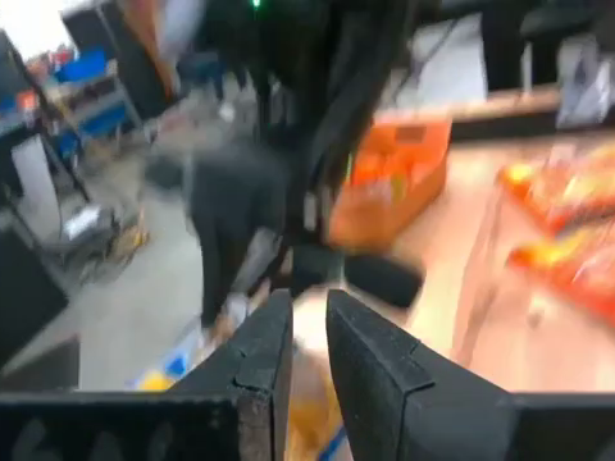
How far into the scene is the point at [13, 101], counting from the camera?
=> 2.63 meters.
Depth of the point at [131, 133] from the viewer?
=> 4.98 meters.
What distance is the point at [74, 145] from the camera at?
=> 3.05 meters.
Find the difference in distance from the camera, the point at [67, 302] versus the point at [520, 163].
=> 1.85 meters.
